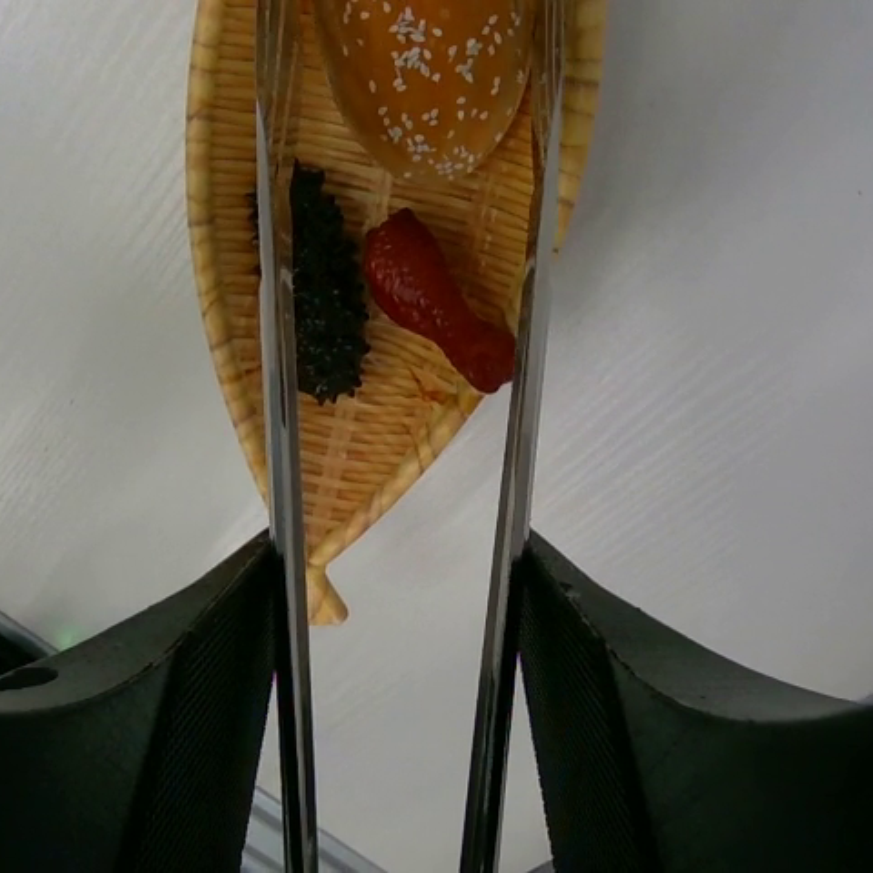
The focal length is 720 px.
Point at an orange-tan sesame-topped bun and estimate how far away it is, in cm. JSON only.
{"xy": [426, 73], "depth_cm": 16.2}
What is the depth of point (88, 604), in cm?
31.9
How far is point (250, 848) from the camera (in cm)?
38.9
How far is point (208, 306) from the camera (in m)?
0.211
